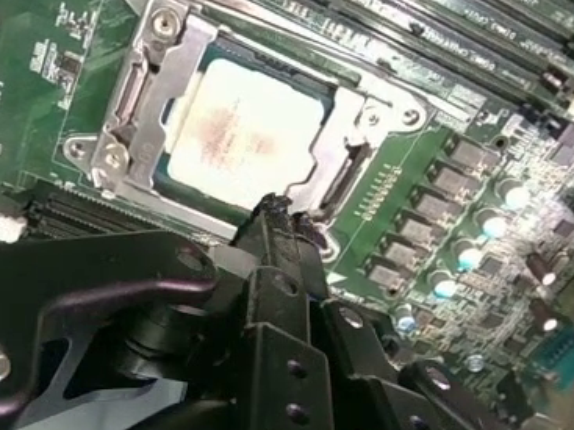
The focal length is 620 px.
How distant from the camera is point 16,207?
0.636 ft

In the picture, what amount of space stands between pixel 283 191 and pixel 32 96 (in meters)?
0.086

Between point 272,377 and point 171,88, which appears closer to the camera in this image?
point 272,377

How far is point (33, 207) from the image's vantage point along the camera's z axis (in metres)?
0.199

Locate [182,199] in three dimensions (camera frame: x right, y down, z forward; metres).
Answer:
(-0.036, -0.005, 0.211)

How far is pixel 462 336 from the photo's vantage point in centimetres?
25.1

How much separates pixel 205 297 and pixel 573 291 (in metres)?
0.178

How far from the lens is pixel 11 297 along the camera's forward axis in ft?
0.252

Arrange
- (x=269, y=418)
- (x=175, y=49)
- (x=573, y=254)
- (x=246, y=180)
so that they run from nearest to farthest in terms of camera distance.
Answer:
(x=269, y=418), (x=175, y=49), (x=246, y=180), (x=573, y=254)

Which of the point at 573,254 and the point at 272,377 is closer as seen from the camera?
the point at 272,377

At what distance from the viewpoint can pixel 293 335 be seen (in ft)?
0.346

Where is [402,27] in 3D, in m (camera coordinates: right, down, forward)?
(0.033, -0.055, 0.191)

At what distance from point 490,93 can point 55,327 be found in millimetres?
161

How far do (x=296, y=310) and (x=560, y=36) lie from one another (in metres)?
0.131

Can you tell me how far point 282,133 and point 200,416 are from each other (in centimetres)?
12.9

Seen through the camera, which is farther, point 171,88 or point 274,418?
point 171,88

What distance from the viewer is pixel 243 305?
4.41 inches

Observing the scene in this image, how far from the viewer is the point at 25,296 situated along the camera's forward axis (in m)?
0.079

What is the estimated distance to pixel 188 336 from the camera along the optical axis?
106mm

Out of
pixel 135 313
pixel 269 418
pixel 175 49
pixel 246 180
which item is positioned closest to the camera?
pixel 269 418

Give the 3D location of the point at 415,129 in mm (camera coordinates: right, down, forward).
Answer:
(41, -27, 207)

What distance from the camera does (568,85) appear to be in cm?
19.2
